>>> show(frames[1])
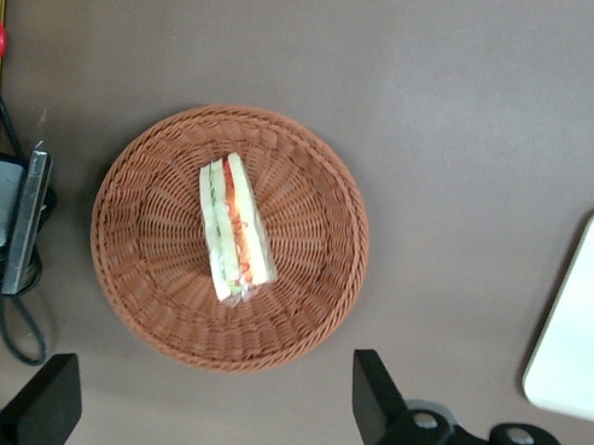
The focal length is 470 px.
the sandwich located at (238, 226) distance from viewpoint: 44.7 cm.
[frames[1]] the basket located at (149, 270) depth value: 54.2 cm.
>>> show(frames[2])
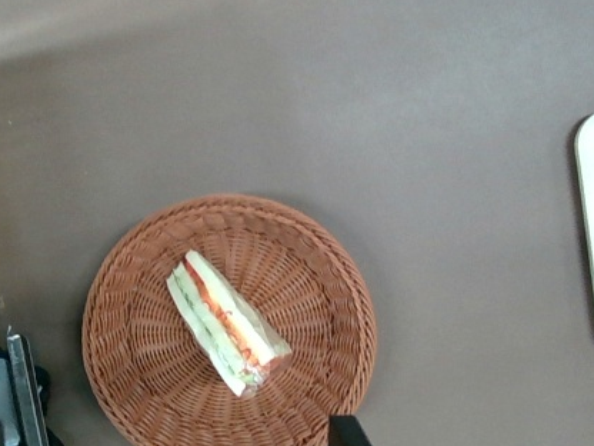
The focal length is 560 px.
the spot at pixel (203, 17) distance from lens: 56.8 cm.
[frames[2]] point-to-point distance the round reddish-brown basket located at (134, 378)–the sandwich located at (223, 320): 15.4 cm.
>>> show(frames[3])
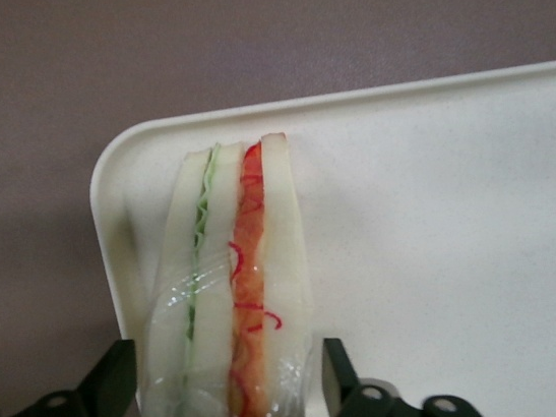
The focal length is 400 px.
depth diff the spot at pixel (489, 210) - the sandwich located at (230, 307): 6.3 cm.
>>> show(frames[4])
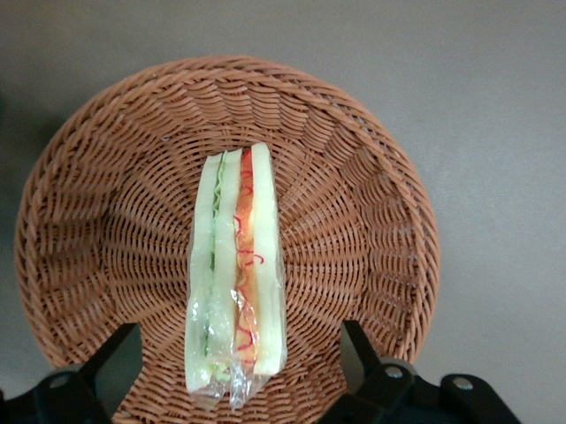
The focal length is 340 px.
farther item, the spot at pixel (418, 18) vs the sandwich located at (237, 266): The spot at pixel (418, 18).
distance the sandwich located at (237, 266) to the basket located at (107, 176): 14.6 cm.
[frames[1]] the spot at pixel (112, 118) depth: 50.7 cm.
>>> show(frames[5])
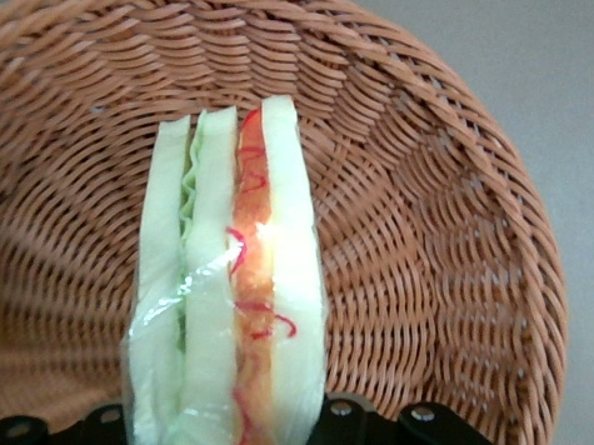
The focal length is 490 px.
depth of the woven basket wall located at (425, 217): 21.7 cm.
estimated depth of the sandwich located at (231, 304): 11.8 cm.
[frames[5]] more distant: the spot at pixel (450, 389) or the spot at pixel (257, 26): The spot at pixel (450, 389).
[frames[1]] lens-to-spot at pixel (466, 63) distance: 50.7 cm.
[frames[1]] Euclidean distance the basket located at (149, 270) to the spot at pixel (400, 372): 33.2 cm.
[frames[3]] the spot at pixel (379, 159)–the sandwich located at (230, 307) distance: 10.3 cm.
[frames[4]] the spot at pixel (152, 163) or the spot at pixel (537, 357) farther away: The spot at pixel (537, 357).
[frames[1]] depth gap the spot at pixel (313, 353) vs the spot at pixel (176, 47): 9.5 cm.
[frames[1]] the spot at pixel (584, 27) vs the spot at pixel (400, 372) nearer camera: The spot at pixel (584, 27).
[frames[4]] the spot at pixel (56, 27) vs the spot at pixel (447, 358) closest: The spot at pixel (56, 27).
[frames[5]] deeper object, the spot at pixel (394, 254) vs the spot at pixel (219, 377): The spot at pixel (394, 254).
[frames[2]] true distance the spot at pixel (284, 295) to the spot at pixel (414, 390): 18.4 cm.
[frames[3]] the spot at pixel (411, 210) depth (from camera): 18.9 cm.
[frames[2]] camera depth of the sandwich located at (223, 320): 49.8 cm.
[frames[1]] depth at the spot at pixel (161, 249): 53.5 cm.
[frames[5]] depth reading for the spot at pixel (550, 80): 23.2 cm.
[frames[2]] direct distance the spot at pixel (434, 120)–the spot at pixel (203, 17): 26.2 cm.
